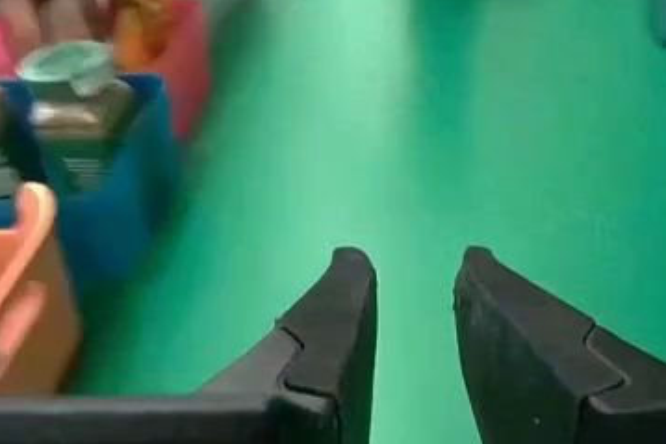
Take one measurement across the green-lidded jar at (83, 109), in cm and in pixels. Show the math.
Actual size ≈ 5.4 cm
Edge pixels: (36, 133), (129, 87)
Size in the image = √((129 − 36)² + (133 − 87)²) = 104 px
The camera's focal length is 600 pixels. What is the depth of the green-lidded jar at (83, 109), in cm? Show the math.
Depth = focal length × actual size ÷ size in the image = 600 × 5.4 ÷ 104 = 31.2 cm
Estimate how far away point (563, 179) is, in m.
0.38
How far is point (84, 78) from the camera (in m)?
0.31
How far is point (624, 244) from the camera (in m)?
0.33
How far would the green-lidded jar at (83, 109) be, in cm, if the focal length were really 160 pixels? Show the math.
Depth = focal length × actual size ÷ size in the image = 160 × 5.4 ÷ 104 = 8.3 cm
